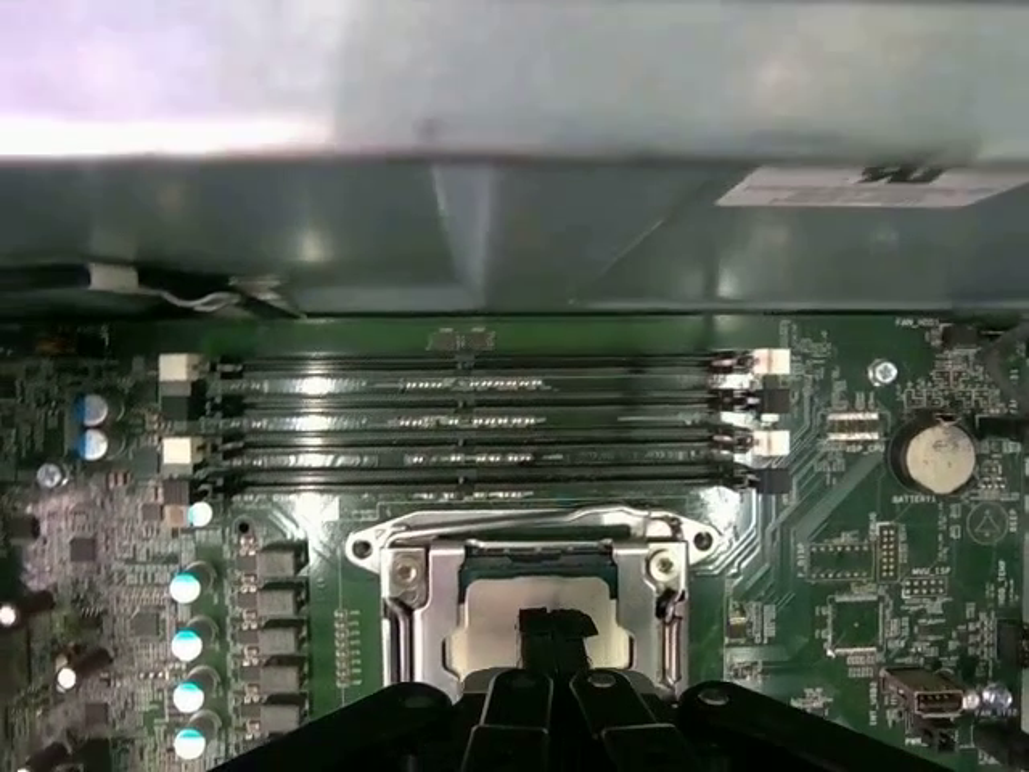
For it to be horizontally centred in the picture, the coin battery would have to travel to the left.
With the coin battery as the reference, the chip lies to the left in the picture.
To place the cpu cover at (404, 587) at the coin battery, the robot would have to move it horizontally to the right in the image.
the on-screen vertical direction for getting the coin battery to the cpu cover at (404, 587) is down
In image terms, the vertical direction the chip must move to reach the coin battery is up.
